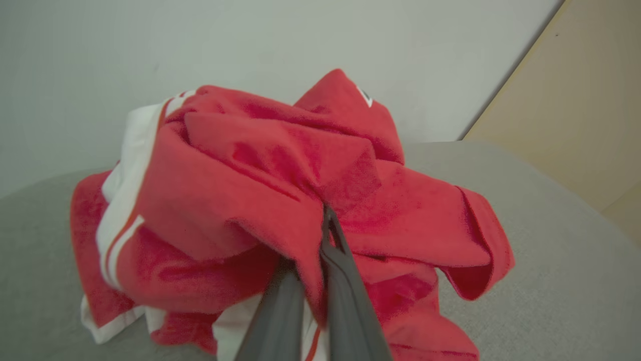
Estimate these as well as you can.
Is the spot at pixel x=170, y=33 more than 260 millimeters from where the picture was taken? Yep
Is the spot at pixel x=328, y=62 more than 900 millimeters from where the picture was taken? Nope
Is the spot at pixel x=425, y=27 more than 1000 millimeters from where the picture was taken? Nope
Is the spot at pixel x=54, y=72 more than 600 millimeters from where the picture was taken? Nope
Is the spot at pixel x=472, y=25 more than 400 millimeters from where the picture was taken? Yep
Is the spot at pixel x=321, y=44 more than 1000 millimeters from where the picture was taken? Nope
